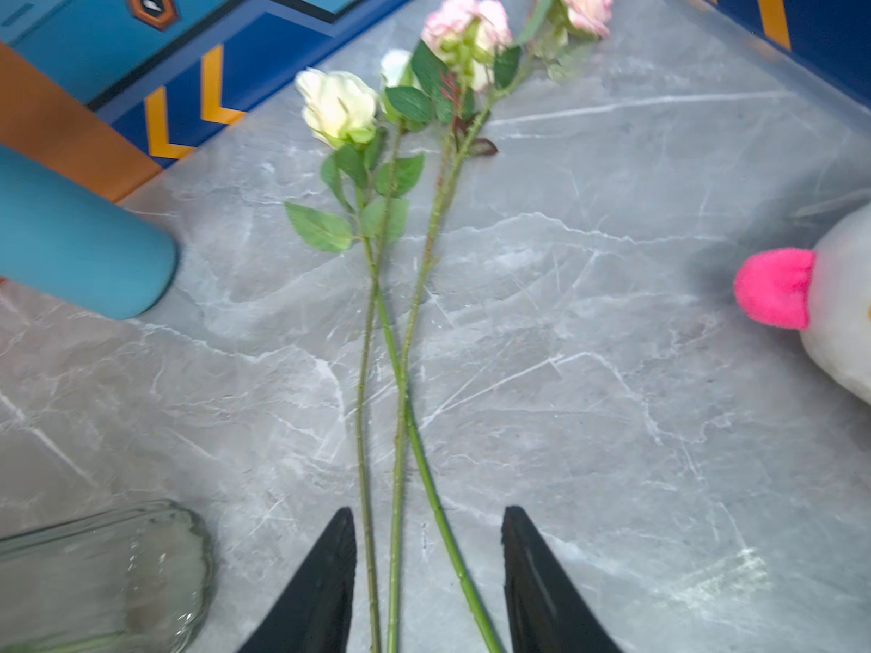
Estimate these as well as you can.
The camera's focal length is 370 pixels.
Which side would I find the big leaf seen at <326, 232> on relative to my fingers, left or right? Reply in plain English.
Measured against the claw, the big leaf seen at <326, 232> lies left.
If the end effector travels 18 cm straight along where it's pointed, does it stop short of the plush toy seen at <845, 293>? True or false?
False.
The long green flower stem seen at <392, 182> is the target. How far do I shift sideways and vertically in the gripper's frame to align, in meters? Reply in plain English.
In the end effector's frame, pointing the fingers straight at the long green flower stem seen at <392, 182> calls for a shift of 0.026 m left and 0.043 m up.
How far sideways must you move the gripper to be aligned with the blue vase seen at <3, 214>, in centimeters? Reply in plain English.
The TCP must translate sideways to align with the blue vase seen at <3, 214>, by 30.4 cm left.
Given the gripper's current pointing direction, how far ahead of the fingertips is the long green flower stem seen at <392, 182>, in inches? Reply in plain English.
The forward offset of the long green flower stem seen at <392, 182> from the gripper's fingertips along the approach axis is 10.1 in.
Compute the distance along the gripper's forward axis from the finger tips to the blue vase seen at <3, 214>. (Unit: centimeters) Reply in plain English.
Along the tool axis, the blue vase seen at <3, 214> sits beyond the tool tip by 20.9 cm.
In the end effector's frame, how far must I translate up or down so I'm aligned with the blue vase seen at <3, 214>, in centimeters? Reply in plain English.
For the arm to point straight at the blue vase seen at <3, 214>, its up/down shift in the gripper's frame is 3.0 cm up.
